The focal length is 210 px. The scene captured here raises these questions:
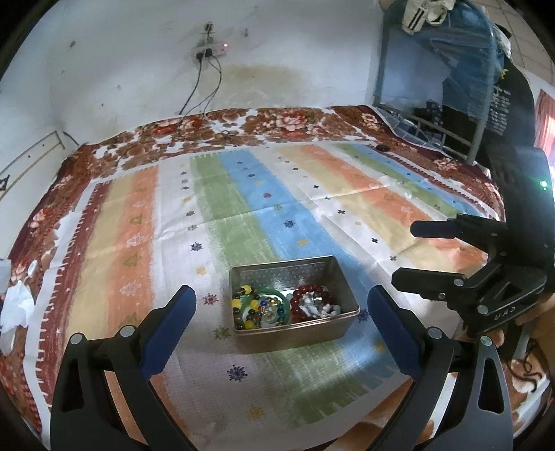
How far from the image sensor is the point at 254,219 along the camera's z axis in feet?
1.458

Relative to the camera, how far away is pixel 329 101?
1.220m

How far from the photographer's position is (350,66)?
42.84 inches

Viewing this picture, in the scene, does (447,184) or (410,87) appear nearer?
(447,184)

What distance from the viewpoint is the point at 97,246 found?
0.339 meters

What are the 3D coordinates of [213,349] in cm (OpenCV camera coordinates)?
(-8.6, 15.2, 22.8)

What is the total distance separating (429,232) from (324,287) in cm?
17.6

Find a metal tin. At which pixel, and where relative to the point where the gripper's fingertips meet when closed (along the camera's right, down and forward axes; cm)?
(314,331), offset (3.8, 8.1, 8.9)

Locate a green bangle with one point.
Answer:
(274, 300)

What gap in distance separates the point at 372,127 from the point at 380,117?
0.163 m

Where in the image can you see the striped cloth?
(243,215)

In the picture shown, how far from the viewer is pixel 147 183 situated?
0.550 meters

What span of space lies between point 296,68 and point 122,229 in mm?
1233

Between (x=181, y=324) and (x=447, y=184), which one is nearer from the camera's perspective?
(x=181, y=324)

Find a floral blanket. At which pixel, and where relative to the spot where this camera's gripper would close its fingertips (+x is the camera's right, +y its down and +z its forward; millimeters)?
[243, 125], offset (-190, -556, 841)

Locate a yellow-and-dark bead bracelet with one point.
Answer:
(243, 307)

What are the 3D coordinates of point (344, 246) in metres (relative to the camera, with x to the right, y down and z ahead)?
(0.120, 0.032, 0.390)

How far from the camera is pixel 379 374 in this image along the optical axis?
0.210 metres

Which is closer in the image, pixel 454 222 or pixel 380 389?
pixel 454 222

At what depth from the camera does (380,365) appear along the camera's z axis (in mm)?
220

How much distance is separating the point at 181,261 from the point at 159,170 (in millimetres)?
443

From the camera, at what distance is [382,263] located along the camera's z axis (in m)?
0.353

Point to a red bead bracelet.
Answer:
[318, 290]
